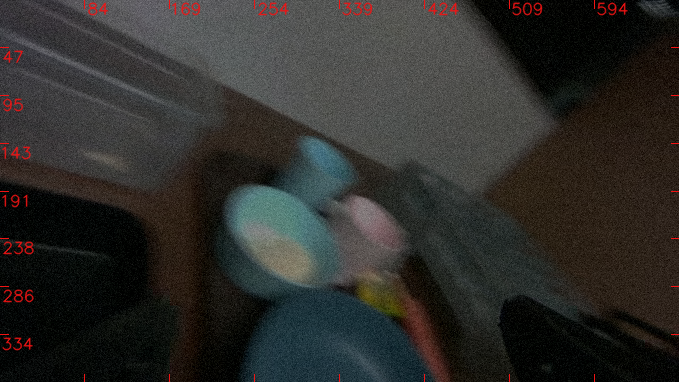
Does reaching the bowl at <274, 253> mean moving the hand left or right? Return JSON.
{"answer": "left"}

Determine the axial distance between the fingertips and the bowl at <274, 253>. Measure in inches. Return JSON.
{"answer_in": 9}

